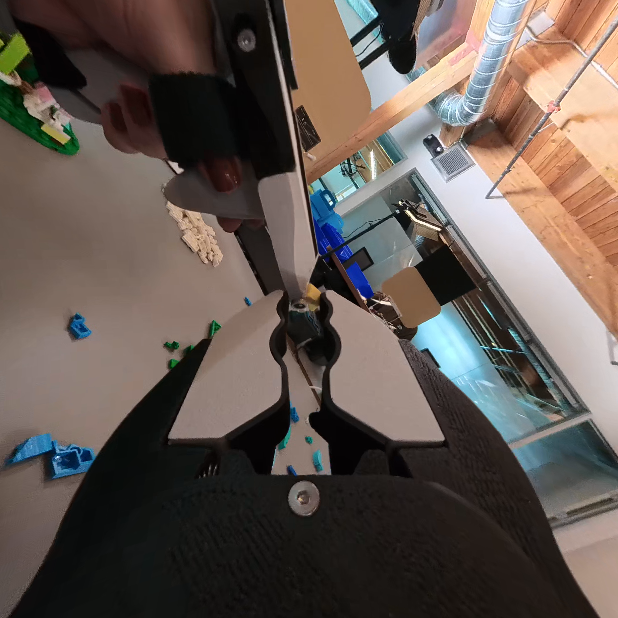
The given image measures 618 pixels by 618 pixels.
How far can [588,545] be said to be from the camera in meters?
3.030

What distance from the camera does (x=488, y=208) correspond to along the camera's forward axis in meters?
3.567

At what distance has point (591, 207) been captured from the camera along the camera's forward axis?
9.664 ft

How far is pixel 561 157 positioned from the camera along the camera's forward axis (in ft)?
9.669

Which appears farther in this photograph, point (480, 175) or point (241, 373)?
point (480, 175)

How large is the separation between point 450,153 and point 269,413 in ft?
15.251

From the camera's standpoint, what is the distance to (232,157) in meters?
0.099

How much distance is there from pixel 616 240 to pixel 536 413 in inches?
83.12

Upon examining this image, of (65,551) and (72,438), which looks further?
(72,438)

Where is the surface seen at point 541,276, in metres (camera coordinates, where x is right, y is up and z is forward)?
(2.830, 0.392, 3.339)

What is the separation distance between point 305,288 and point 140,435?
8.6 centimetres

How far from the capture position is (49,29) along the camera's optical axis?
101 mm

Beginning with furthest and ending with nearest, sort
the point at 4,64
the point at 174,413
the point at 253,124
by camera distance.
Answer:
the point at 4,64
the point at 253,124
the point at 174,413

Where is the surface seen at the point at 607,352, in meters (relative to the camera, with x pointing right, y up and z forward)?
(3.376, -0.492, 3.099)

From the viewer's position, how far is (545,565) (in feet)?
0.148

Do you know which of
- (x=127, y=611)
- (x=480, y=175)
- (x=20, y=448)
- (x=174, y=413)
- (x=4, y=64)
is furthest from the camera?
(x=480, y=175)

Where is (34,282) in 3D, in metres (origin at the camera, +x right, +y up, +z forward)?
(-0.163, 0.016, 0.158)

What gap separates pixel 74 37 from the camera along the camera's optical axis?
0.336ft

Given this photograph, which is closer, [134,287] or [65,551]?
[65,551]

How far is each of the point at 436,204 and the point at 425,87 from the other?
155.0 cm

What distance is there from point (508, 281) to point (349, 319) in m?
4.181

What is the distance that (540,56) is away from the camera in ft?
7.836

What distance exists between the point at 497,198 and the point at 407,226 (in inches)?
109.18
